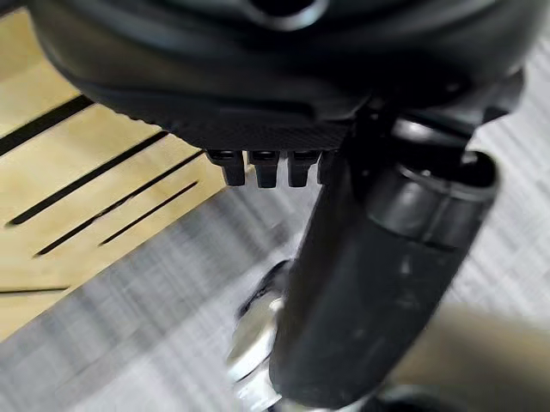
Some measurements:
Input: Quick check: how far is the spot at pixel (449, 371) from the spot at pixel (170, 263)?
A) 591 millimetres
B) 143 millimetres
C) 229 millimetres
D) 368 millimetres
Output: A
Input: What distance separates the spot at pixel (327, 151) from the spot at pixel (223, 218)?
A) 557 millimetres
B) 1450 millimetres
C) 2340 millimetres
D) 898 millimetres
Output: A
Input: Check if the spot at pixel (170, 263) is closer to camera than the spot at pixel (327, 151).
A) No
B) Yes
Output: A
